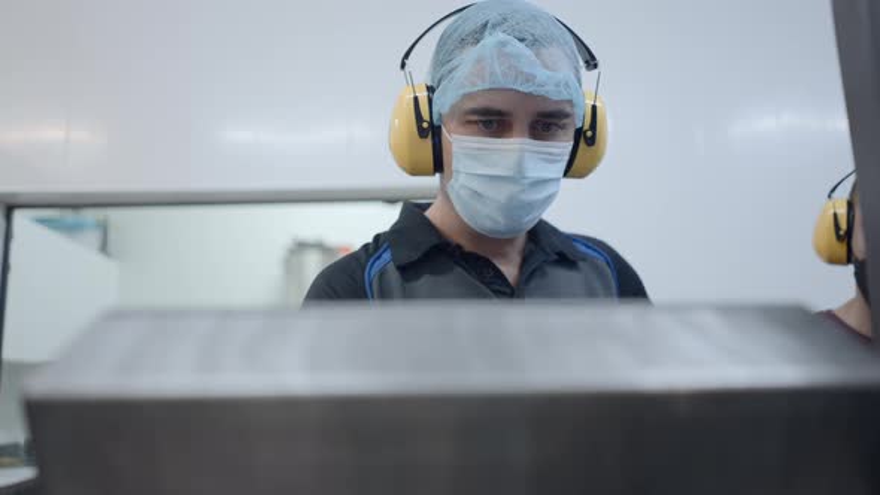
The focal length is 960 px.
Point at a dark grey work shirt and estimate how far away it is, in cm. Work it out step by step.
Pixel: (473, 272)
Endpoints: (318, 275), (637, 275)
Apparent size = 637 − 318 = 319 px
Physical size ≈ 34.3 cm
Distance = focal length × physical size / apparent size = 960 × 34.3 / 319 = 103.2 cm
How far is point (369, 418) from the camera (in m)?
0.495
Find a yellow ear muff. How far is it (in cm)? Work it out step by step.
Pixel: (422, 134)
Endpoints: (388, 131), (607, 139)
Apparent size = √((607 − 388)² + (139 − 131)²) = 219 px
Physical size ≈ 25.3 cm
Distance = focal length × physical size / apparent size = 960 × 25.3 / 219 = 110.9 cm
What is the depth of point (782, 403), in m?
0.496
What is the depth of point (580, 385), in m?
0.494
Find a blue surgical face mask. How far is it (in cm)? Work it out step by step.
Pixel: (504, 182)
Endpoints: (446, 191), (564, 172)
Apparent size = √((564 − 446)² + (191 − 172)²) = 120 px
Physical size ≈ 13.6 cm
Distance = focal length × physical size / apparent size = 960 × 13.6 / 120 = 108.8 cm
